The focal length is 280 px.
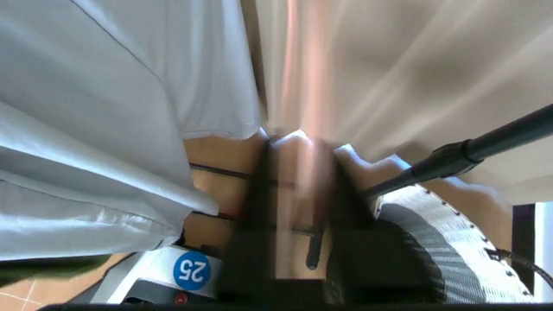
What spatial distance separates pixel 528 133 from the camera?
196 millimetres

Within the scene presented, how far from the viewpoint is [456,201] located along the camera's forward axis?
3.419 ft

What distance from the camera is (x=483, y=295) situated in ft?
2.154

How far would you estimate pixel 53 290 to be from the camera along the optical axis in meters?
0.968

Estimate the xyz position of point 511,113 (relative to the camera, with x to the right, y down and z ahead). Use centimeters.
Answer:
(47.0, -8.5, 54.5)

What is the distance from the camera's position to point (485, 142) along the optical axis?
0.763ft

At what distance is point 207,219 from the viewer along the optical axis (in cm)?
97.8

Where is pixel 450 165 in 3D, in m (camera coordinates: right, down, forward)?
(0.174, 0.009, 0.274)

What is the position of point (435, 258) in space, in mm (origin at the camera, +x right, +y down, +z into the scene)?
(454, 288, 780)

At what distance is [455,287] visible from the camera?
734 millimetres

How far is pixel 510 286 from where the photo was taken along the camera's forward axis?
1.909ft

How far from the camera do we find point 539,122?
188 millimetres
